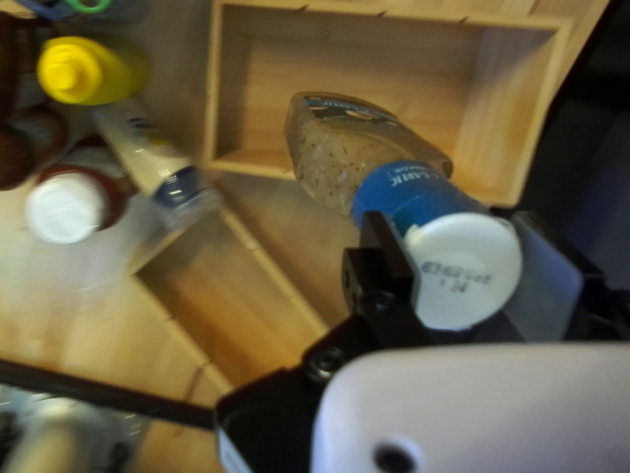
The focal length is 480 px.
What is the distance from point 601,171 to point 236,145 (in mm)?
482

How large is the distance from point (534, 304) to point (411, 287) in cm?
4.6

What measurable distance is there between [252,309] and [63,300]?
0.726 ft

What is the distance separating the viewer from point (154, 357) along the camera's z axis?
0.577 m

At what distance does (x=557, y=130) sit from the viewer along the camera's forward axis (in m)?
0.740

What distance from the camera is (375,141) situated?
22.2cm

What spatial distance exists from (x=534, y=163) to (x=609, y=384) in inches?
29.68

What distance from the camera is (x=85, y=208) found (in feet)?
1.127

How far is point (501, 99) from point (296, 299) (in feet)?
0.867

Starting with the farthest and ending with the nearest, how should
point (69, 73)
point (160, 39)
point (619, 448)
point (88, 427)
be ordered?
point (88, 427)
point (160, 39)
point (69, 73)
point (619, 448)

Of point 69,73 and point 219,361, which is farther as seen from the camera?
point 219,361

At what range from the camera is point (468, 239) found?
142 millimetres

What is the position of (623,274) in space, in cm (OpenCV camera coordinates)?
(35.5, 4.4, 59.3)

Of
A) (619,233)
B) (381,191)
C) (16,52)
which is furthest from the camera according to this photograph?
(619,233)

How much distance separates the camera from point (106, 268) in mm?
521

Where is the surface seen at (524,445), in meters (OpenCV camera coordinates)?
(0.028, 0.028, 0.067)

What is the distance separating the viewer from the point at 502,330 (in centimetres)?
71.2

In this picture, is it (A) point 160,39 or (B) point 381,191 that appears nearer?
(B) point 381,191

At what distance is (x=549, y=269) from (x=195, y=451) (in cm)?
62.8

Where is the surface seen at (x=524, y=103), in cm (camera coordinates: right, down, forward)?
(17.2, -11.1, 41.4)

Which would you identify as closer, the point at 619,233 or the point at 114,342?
the point at 114,342

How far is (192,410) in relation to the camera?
0.611 meters

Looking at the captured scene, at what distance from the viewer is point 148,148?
409mm
